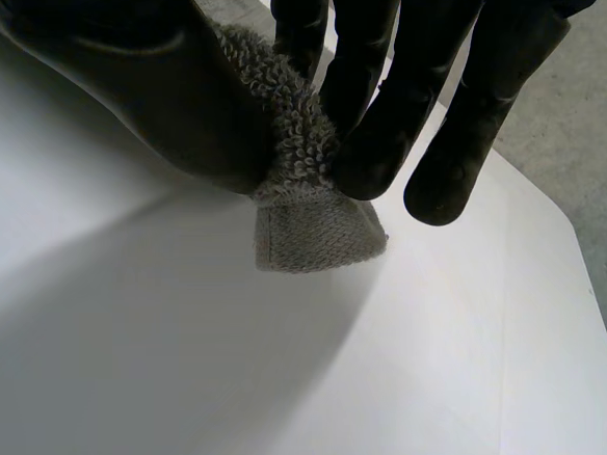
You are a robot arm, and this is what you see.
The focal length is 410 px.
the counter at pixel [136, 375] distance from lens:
12.2 cm
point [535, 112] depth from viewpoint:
59.2 cm
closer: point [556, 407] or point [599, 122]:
Point [556, 407]
